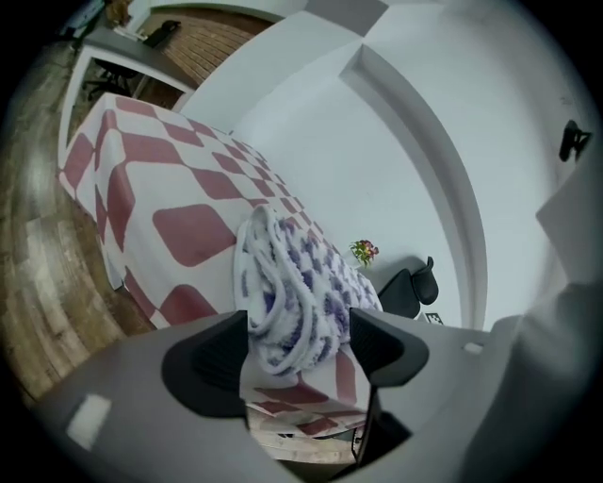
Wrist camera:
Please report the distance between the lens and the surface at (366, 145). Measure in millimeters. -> 568 millimeters
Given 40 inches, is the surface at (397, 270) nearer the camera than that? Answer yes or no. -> yes
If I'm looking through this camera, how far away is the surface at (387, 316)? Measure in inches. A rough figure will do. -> 3 inches
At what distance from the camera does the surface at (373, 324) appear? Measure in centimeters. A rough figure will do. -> 6 centimeters
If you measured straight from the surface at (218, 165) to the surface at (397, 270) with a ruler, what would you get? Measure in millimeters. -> 918 millimeters
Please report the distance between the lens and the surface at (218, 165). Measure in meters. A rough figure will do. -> 0.23 meters
